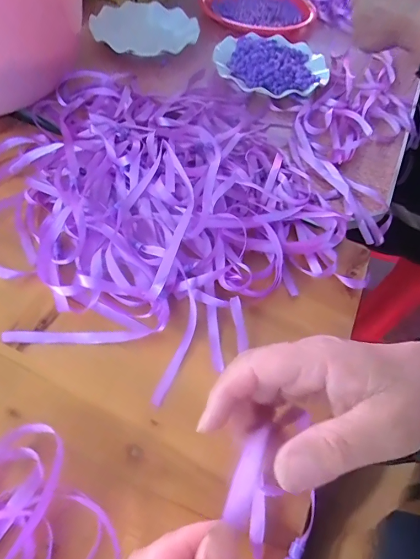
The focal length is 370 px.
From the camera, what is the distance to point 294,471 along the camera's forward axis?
0.514 feet

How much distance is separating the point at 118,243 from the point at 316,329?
205 millimetres

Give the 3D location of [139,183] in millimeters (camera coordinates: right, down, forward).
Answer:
(-73, -101, 381)

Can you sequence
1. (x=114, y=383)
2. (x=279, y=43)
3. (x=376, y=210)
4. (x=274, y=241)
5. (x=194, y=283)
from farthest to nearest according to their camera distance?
(x=279, y=43), (x=376, y=210), (x=274, y=241), (x=194, y=283), (x=114, y=383)

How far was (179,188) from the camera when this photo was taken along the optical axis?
1.314 ft

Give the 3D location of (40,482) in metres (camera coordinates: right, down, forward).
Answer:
(-0.117, 0.140, 0.252)

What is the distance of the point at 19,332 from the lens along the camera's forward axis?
320mm

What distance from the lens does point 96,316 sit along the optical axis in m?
0.335

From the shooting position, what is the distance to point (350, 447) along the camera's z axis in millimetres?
159

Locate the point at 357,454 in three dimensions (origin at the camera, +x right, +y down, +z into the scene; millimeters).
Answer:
(65, 77, 160)

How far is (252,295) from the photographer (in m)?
0.352

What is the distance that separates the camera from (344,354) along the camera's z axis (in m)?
0.183

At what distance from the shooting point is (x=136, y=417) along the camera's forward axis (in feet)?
0.960

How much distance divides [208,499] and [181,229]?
0.232m

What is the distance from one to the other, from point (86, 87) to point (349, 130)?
38.9 cm

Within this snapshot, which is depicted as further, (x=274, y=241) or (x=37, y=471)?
(x=274, y=241)

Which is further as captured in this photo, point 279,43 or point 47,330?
point 279,43

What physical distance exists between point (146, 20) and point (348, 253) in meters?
0.595

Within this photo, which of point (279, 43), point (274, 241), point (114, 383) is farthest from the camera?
point (279, 43)

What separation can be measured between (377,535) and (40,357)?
290 millimetres

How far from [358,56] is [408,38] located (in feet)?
0.794

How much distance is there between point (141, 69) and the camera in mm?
598
